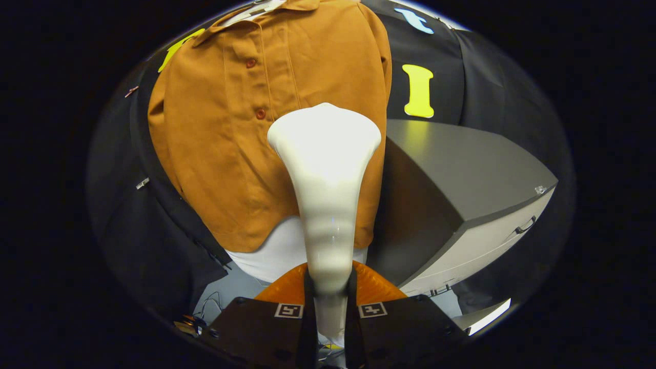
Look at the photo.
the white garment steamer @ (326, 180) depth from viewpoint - 11 centimetres
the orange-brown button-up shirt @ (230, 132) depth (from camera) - 19 centimetres
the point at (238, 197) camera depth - 25 centimetres
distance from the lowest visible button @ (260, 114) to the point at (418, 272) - 30 centimetres
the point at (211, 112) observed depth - 17 centimetres
